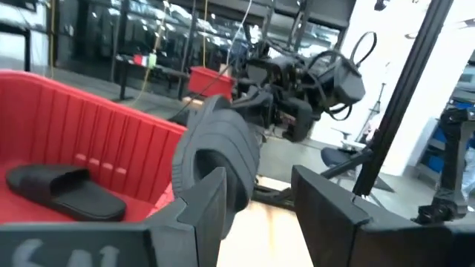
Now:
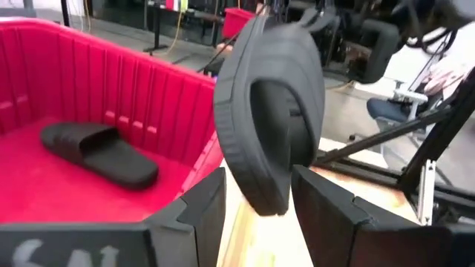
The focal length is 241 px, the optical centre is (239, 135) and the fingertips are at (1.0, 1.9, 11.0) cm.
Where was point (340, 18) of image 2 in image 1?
[273, 95]
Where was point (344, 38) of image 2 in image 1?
[278, 108]
